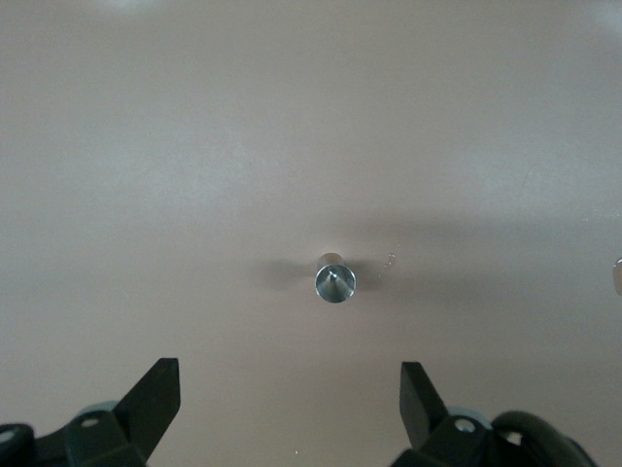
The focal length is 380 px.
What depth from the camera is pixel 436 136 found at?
21.46 inches

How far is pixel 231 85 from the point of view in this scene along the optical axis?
0.536m

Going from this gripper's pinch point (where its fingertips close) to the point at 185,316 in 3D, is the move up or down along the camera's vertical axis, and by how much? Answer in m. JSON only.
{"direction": "down", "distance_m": 0.057}

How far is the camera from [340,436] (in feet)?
1.944

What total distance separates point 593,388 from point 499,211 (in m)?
0.322

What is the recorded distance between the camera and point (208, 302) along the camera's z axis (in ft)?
1.865

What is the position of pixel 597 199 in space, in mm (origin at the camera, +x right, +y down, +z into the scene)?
(422, -56, 556)

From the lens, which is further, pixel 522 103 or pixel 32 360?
pixel 32 360

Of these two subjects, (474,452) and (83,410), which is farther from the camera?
(83,410)

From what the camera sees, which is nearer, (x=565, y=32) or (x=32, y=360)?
(x=565, y=32)

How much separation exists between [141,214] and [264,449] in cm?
41.1

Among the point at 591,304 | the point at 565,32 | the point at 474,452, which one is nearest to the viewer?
the point at 474,452

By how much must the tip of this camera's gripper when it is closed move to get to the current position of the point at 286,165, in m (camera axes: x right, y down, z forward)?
(-0.030, -0.167, 0.384)

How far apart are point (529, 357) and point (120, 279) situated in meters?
0.638

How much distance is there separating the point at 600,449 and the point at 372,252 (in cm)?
48.6

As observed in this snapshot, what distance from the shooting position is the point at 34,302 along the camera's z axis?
56.8 centimetres

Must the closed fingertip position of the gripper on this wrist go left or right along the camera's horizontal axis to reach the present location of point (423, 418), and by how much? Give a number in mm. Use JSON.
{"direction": "right", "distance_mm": 45}

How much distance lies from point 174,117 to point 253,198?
0.532 feet

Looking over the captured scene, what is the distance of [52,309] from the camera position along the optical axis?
0.569m

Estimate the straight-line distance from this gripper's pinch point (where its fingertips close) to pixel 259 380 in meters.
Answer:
0.453

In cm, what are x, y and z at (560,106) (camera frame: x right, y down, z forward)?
(35.7, -19.0, 54.1)

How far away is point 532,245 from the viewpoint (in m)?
0.563

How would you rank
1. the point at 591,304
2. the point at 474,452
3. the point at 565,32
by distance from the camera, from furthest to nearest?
the point at 591,304
the point at 565,32
the point at 474,452

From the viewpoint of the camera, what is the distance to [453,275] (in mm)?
567

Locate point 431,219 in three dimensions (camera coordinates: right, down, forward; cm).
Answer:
(17.3, -2.7, 55.8)

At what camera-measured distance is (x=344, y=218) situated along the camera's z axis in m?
0.557

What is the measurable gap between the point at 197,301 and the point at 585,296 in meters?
0.591
